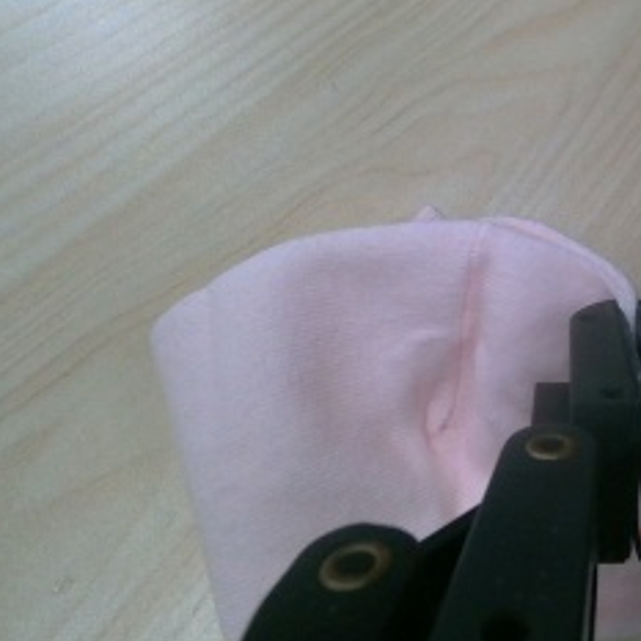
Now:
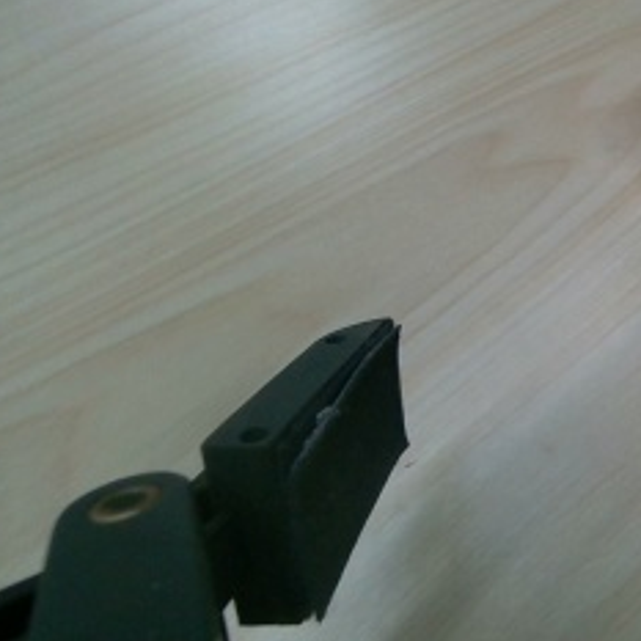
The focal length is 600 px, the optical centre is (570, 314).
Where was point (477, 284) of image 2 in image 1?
out of view
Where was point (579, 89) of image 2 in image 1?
[29, 465]
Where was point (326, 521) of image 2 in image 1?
on the gripper
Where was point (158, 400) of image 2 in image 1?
out of view
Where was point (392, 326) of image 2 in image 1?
on the gripper
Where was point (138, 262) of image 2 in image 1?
out of view
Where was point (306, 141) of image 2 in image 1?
out of view
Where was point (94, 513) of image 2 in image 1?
on the gripper
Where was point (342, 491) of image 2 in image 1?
on the gripper
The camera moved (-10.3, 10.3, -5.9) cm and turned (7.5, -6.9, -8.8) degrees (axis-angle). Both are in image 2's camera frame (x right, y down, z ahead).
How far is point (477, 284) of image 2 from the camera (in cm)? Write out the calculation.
Match in image 1: out of view, so can't triangulate
Estimated depth ≈ 15.5 cm
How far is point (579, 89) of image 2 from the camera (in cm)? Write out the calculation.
Match in image 1: (29, 465)
Lens distortion: small
Without the rotation = (29, 465) rotated by (-7.5, 6.9, 8.8) degrees = (113, 457)
Disparity in x = 113 − 579 = -466 px
Pixels from centre = 113 − 570 = -457 px
Depth = (focal length × move right − pixels from centre × move ahead) / disparity = (600 × (-10.3) − (-457) × (-5.9)) / (-466) = (-6180 − 2696.3) / (-466) = -8876.3 / (-466) = 19.0 cm
